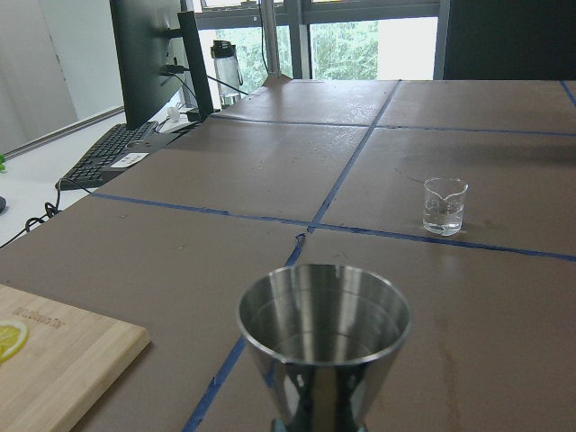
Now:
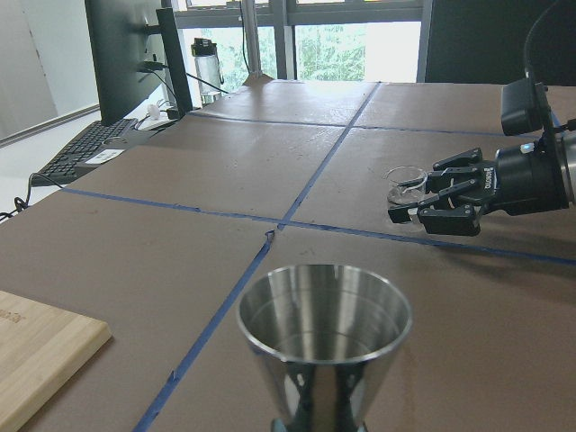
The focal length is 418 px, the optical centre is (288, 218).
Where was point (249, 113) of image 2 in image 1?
[271, 115]
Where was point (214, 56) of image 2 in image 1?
[233, 57]
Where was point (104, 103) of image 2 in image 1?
[129, 107]
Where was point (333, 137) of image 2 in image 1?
[357, 137]
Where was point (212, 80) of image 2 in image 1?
[231, 81]
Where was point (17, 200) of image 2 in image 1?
[47, 205]
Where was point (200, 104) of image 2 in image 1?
[219, 106]
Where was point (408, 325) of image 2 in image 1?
moved
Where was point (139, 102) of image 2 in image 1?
[162, 105]
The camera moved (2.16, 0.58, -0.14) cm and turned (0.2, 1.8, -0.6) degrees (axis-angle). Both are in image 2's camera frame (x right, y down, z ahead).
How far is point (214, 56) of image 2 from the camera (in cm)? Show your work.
In image 1: (233, 57)
Lens distortion: small
Without the rotation = (233, 57) rotated by (-0.2, -1.8, 0.6) degrees = (221, 57)
Disparity in x = 221 − 214 = 7 px, too small to triangulate
Depth by eye ≈ 125.4 cm
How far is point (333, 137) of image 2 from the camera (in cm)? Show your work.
In image 1: (357, 137)
Lens distortion: small
Without the rotation = (357, 137) rotated by (-0.2, -1.8, 0.6) degrees = (344, 140)
Disparity in x = 344 − 333 = 11 px
Pixels from centre = 344 − 288 = 56 px
Depth = (focal length × move right − pixels from centre × move ahead) ÷ disparity = (418 × 2.16 − 56 × (-0.14)) ÷ 11 = (902.88 − (-7.84)) ÷ 11 = 910.72 ÷ 11 = 82.8 cm
